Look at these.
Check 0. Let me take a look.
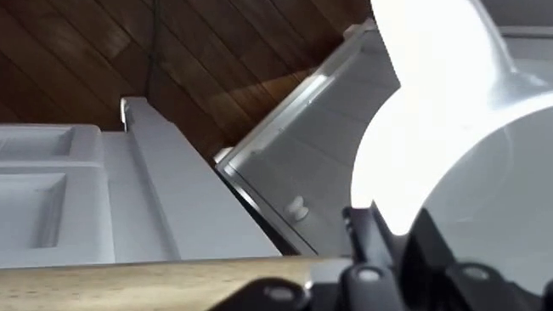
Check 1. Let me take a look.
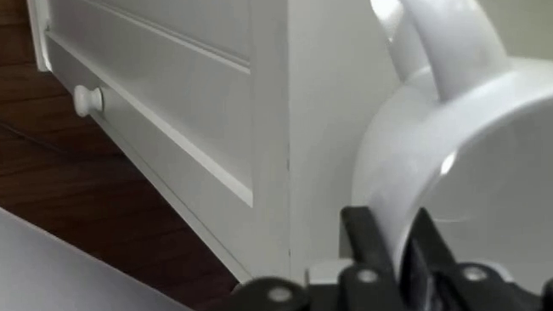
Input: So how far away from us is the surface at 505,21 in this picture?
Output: 27.1 centimeters
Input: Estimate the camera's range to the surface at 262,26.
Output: 24.6 centimeters
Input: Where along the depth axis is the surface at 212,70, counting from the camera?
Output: 34.3 centimeters
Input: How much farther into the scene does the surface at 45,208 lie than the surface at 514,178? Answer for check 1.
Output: 85.8 centimeters
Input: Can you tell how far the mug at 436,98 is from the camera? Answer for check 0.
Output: 17.2 centimeters
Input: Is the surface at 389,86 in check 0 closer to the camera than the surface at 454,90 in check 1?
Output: no
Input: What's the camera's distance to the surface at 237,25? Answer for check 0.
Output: 117.9 centimeters
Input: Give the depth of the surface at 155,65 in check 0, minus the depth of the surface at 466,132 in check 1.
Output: 99.9 centimeters
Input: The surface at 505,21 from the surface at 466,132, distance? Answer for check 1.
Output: 14.1 centimeters
